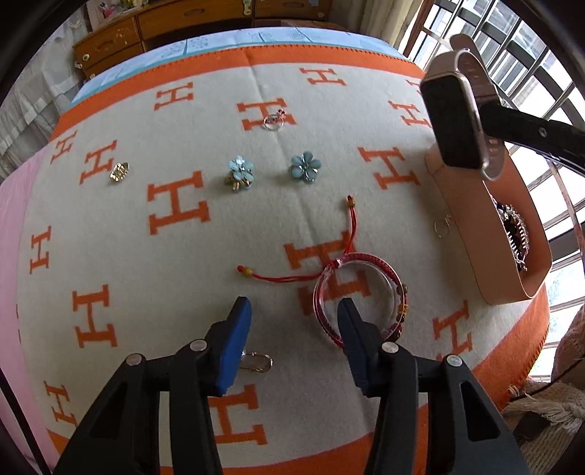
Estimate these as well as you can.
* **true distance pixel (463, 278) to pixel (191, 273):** 207 mm
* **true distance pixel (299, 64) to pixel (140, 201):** 246 mm
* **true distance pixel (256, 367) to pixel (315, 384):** 37 mm
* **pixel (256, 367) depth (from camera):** 115 mm
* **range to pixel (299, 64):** 216 mm
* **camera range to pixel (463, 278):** 147 mm
